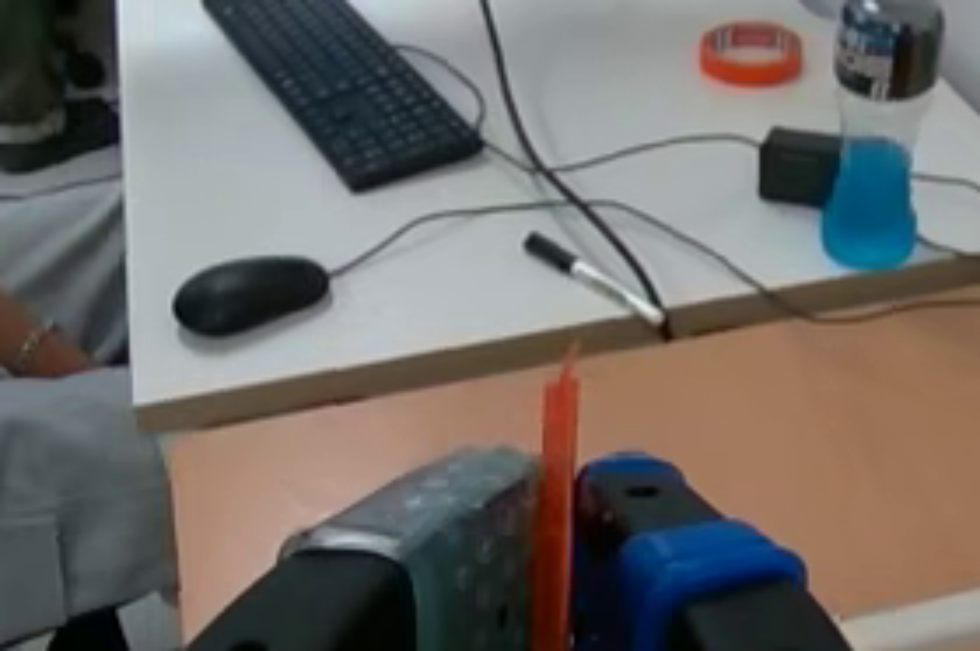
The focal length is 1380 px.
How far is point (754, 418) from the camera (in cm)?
86.2
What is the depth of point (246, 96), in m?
1.147
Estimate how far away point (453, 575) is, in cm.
10.9
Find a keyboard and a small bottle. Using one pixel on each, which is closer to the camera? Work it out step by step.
Keyboard: at (327, 61), depth ~ 116.0 cm
Small bottle: at (894, 22), depth ~ 85.4 cm
Compare the depths: 85.4 < 116.0
Closer to the camera: small bottle
